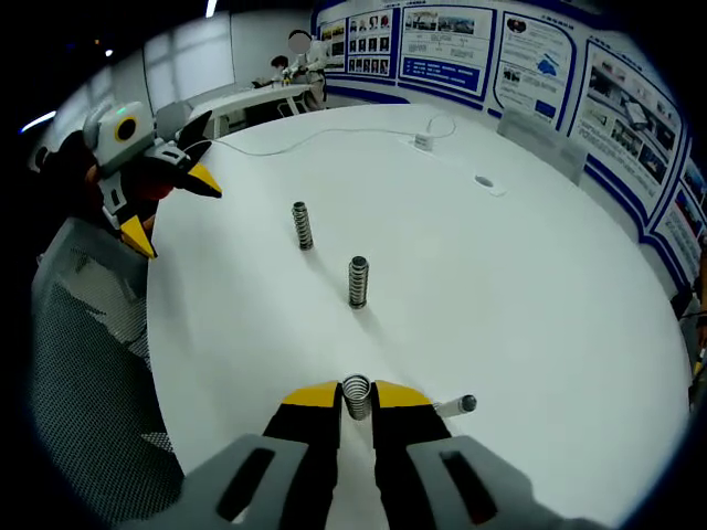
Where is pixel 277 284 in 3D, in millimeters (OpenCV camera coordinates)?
(-81, 12, 228)

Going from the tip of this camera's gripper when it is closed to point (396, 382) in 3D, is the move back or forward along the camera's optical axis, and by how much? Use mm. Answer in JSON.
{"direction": "forward", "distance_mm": 46}

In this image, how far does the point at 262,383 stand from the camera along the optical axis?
165 millimetres

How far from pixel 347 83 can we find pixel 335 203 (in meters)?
3.863

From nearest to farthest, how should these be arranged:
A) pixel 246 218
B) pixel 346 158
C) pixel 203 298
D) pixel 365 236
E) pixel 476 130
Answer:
1. pixel 203 298
2. pixel 365 236
3. pixel 246 218
4. pixel 346 158
5. pixel 476 130

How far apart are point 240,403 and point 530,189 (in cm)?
64.3

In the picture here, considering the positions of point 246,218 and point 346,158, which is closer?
point 246,218

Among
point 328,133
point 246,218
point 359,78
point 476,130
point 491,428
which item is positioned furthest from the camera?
point 359,78

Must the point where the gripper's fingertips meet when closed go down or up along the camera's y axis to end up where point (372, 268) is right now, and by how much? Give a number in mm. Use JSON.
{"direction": "up", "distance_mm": 66}

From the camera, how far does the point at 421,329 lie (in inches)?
7.95

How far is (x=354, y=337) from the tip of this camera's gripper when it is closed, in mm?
71

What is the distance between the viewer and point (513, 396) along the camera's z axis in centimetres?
15.5

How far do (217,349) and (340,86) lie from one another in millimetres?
4263

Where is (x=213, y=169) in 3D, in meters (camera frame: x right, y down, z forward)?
(-0.328, -0.235, 0.419)

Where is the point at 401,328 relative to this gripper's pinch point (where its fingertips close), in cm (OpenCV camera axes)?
(3.5, -1.2, 7.7)

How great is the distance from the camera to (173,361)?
16.4 cm

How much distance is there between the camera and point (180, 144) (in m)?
0.374

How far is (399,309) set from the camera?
21.5 centimetres

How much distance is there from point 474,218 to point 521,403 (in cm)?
26.0

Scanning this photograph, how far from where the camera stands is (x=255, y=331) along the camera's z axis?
19.4 cm

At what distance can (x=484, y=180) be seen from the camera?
0.397m

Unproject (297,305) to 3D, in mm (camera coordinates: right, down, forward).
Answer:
(-57, 31, 214)

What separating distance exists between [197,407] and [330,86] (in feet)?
15.145

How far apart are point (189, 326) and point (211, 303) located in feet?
0.118

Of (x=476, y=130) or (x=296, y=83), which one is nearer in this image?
(x=476, y=130)

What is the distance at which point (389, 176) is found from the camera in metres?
0.375

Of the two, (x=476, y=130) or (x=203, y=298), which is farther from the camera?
(x=476, y=130)
